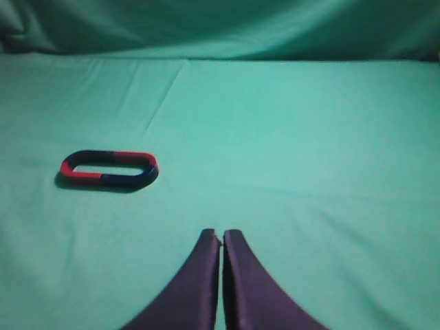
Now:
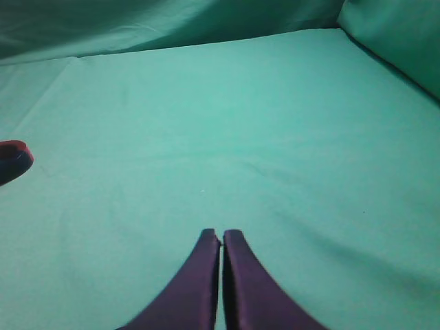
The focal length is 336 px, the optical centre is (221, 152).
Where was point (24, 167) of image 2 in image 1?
[153, 177]
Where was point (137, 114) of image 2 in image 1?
[235, 138]
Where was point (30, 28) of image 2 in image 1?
[153, 30]
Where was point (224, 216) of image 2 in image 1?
[297, 258]
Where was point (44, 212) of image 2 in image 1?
[167, 220]
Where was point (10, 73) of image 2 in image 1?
[134, 70]
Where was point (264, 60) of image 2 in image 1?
[355, 94]
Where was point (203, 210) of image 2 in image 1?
[281, 248]
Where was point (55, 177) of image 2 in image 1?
[174, 189]
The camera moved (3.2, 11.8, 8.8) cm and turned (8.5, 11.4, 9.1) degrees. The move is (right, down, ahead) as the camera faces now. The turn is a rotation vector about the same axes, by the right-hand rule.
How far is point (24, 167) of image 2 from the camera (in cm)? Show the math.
Match in image 1: (153, 177)
Lens distortion: small
Corrected for the turn = (153, 177) rotated by (-8.5, -11.4, -9.1) degrees = (86, 248)
Shift in y = 248 - 167 = 81 px
Pixels from centre = 248 - 152 = 96 px
Depth = (focal length * move down - pixels from centre * move ahead) / shift = (336 * 11.8 - 96 * 8.8) / 81 = (3964.8 - 844.8) / 81 = 3120 / 81 = 38.5 cm
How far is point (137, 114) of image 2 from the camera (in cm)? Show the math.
Match in image 1: (235, 138)
Lens distortion: small
Corrected for the turn = (235, 138) rotated by (-8.5, -11.4, -9.1) degrees = (169, 191)
Shift in y = 191 - 114 = 77 px
Pixels from centre = 191 - 152 = 39 px
Depth = (focal length * move down - pixels from centre * move ahead) / shift = (336 * 11.8 - 39 * 8.8) / 77 = (3964.8 - 343.2) / 77 = 3621.6 / 77 = 47.0 cm
